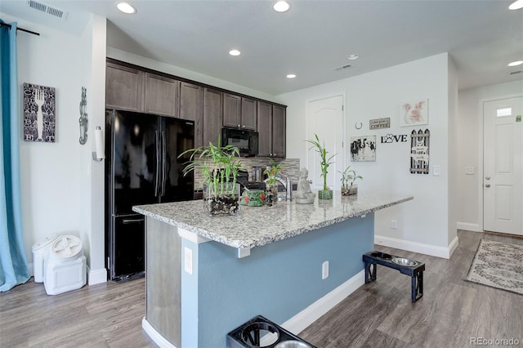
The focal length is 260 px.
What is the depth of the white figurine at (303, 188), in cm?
211.7
